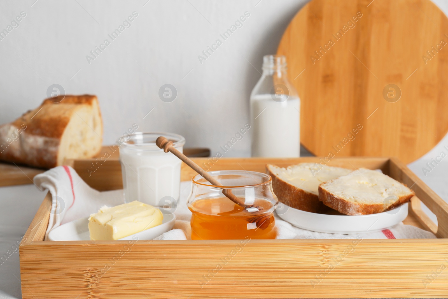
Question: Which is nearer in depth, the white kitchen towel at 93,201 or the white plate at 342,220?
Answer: The white plate

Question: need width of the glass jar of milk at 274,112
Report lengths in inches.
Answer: 2.8 inches

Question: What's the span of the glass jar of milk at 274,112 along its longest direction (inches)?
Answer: 5.7 inches

